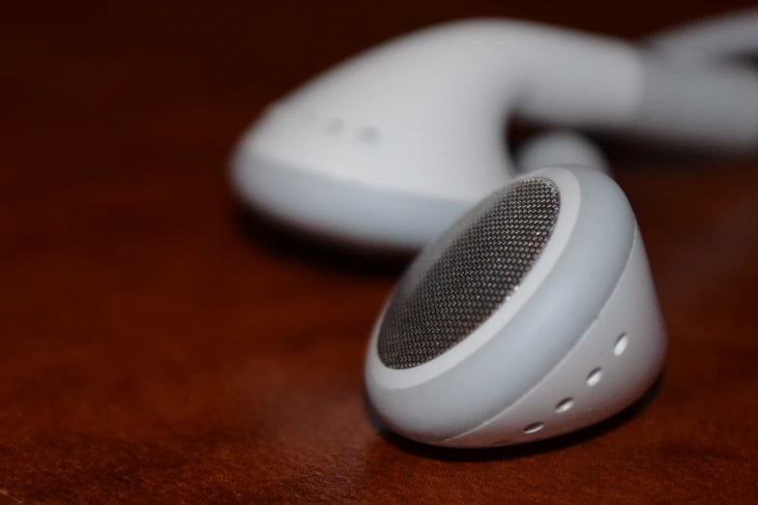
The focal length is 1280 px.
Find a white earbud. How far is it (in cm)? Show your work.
Pixel: (519, 318)
Edge pixels: (386, 423), (635, 228)
Apparent size = sqrt((635 - 386)**2 + (423 - 228)**2) = 316 px
Actual size ~ 1.6 cm
Distance = focal length * actual size / apparent size = 1280 * 1.6 / 316 = 6.5 cm
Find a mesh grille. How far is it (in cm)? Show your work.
Pixel: (467, 273)
Edge pixels: (384, 362), (552, 184)
Apparent size = sqrt((552 - 384)**2 + (362 - 184)**2) = 245 px
Actual size ~ 1.3 cm
Distance = focal length * actual size / apparent size = 1280 * 1.3 / 245 = 6.8 cm
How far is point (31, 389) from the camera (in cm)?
7.2
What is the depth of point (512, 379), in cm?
6.2
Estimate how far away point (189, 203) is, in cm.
9.7
